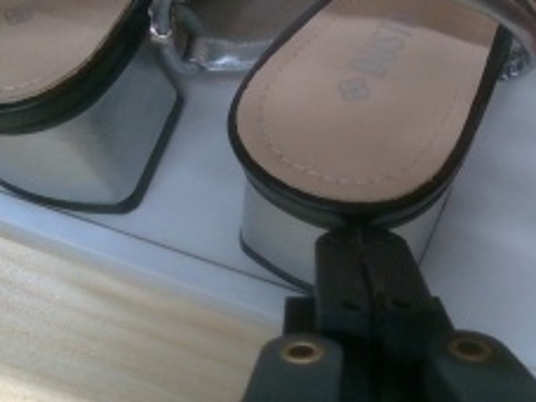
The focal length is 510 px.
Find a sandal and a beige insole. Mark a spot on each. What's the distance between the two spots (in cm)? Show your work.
Sandal: at (363, 97), depth ≈ 11.0 cm
Beige insole: at (10, 34), depth ≈ 12.8 cm
Gap across the image ≈ 9.0 cm
Depth gap = 12.8 - 11.0 = 1.8 cm
Total distance = √(gap across the image² + depth gap²) = √(9.0² + 1.8²) = 9.2 cm
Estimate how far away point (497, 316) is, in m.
0.140
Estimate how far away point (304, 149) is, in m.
0.103
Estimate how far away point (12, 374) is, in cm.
15.2
